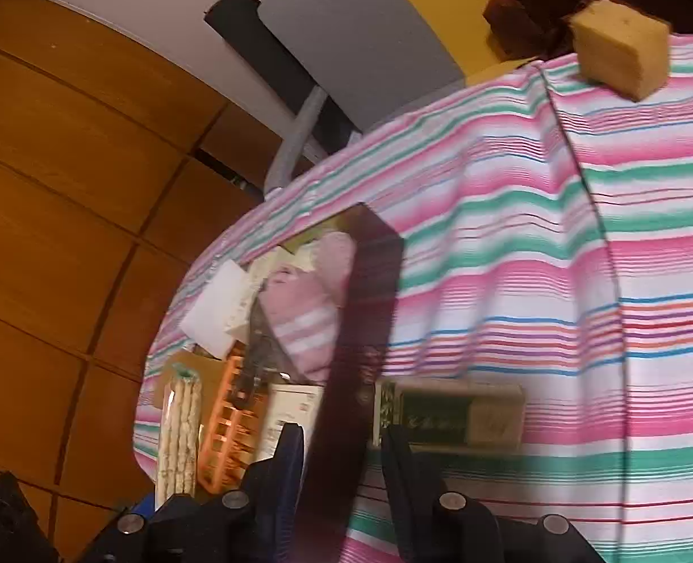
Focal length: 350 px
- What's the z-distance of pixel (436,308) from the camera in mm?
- Approx. 235 millimeters.
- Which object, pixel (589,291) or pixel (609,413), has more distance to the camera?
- Pixel (589,291).
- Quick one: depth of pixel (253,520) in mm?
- Approx. 64 millimeters.
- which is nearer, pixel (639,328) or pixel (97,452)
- Pixel (639,328).
